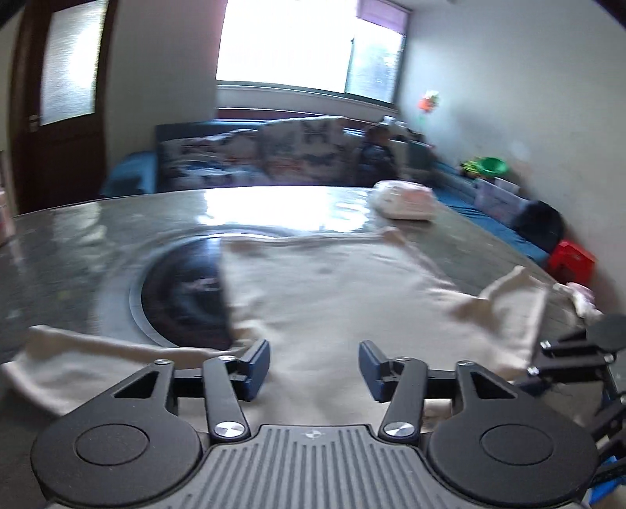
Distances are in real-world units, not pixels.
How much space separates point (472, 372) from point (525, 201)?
2.208 metres

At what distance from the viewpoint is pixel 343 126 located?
1.939 metres

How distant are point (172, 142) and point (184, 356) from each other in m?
1.751

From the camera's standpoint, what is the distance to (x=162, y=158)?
1.499m

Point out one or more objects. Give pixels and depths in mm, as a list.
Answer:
- grey stone table (98, 243): 348 mm

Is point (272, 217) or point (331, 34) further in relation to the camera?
point (331, 34)

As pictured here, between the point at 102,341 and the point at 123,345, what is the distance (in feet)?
0.086

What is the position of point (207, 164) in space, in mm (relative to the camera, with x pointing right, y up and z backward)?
(-648, 666, -1576)

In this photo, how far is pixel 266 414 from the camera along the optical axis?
0.187 metres

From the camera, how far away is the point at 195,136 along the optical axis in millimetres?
1610

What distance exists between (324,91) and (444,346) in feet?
9.834

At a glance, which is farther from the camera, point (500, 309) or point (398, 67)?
point (398, 67)

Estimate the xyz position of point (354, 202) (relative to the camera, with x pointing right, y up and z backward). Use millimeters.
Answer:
(85, 159, -617)

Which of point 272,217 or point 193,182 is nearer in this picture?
point 272,217

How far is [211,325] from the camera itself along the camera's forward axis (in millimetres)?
266

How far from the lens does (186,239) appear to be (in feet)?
1.288

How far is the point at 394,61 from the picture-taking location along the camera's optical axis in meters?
2.657

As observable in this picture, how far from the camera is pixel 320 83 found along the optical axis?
2534 mm
